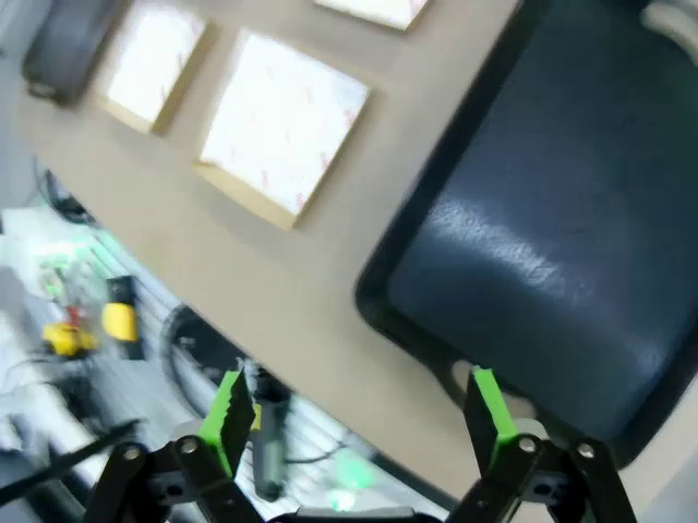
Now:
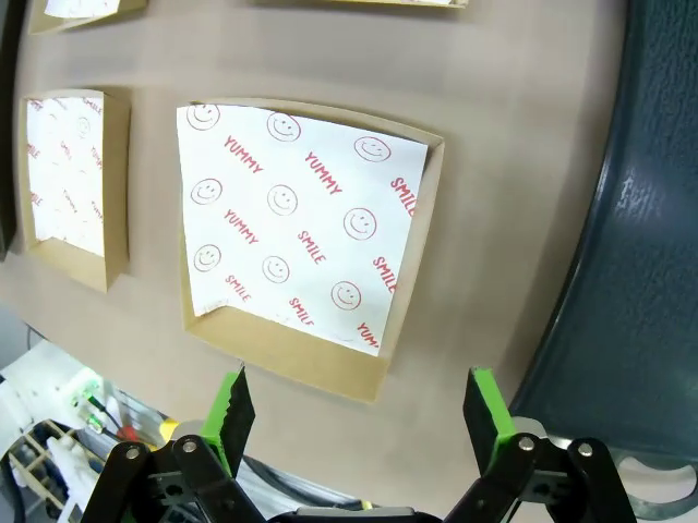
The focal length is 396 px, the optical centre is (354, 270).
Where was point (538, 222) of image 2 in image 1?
[415, 152]
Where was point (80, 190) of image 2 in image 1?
[156, 76]
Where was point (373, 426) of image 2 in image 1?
[277, 275]
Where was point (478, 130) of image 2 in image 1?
[396, 96]
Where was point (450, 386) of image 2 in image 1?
[337, 250]
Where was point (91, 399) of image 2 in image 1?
[57, 269]
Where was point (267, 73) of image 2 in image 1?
[301, 43]
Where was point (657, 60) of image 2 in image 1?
[514, 79]
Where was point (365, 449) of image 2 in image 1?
[265, 297]
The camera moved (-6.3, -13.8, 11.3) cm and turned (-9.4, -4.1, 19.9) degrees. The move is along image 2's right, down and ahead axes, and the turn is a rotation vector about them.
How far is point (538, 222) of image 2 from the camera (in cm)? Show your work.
Same point in image 1: (415, 152)
Lens distortion: too large to triangulate
Depth ≈ 17.8 cm
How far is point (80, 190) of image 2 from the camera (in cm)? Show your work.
Same point in image 1: (156, 76)
Lens distortion: too large to triangulate
Depth ≈ 26.2 cm
